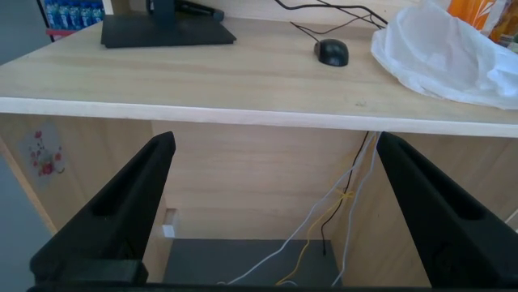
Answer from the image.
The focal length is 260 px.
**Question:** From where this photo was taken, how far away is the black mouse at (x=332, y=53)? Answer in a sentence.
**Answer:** The range from the camera to the black mouse at (x=332, y=53) is 43.8 cm.

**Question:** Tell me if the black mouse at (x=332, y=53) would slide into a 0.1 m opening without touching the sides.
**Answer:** yep

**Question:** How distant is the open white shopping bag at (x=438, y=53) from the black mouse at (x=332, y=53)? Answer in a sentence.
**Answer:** A string stretched from the black mouse at (x=332, y=53) to the open white shopping bag at (x=438, y=53) would measure 15.1 cm.

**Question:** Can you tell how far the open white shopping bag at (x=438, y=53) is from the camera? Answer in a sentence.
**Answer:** The open white shopping bag at (x=438, y=53) has a depth from the camera of 35.4 cm.

